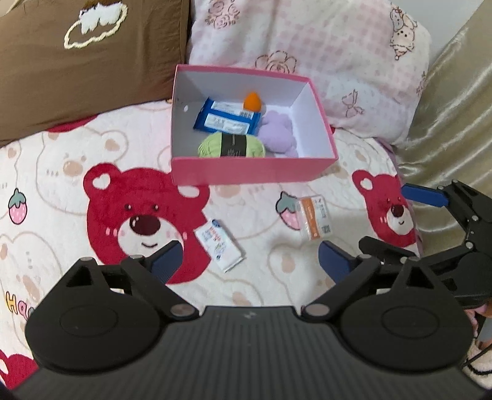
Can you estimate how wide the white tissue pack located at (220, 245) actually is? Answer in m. Just about 0.047 m.
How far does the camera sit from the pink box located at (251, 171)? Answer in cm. About 38.3 cm.
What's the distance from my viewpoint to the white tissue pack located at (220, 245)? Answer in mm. The white tissue pack located at (220, 245) sits about 365 mm away.
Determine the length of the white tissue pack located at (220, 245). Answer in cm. 8.3 cm end to end.
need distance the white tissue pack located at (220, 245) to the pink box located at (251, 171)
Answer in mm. It comes to 132 mm.
